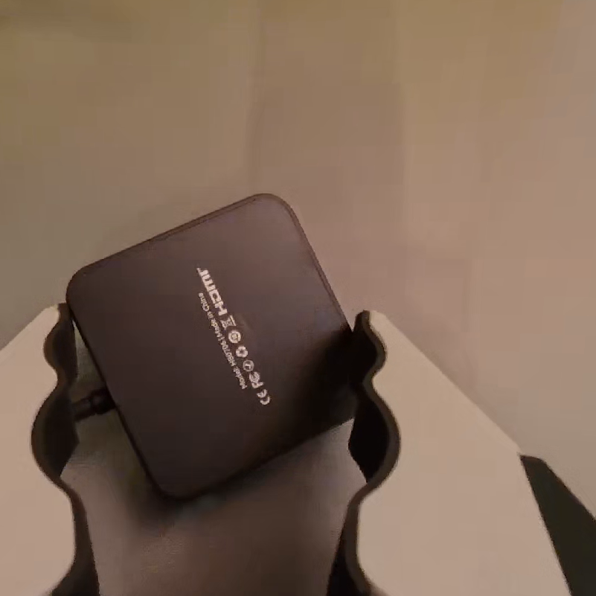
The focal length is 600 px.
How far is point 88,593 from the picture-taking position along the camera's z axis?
67 millimetres

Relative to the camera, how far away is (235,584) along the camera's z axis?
5.52 inches

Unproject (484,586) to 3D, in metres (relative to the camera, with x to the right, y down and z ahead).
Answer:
(0.022, 0.035, 0.071)

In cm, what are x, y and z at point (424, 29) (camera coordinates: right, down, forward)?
(4.2, -9.2, 23.3)

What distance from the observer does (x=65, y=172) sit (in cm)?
19.3

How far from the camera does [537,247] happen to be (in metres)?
0.19

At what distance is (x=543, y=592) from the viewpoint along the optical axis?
0.07 metres

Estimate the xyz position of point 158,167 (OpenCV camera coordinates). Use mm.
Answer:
(-47, -41, 197)

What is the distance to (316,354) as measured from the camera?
0.15 meters

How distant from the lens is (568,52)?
23.2 cm

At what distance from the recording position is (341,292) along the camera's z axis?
0.18 metres

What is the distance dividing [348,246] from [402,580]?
128mm

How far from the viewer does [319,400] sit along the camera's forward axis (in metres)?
0.14
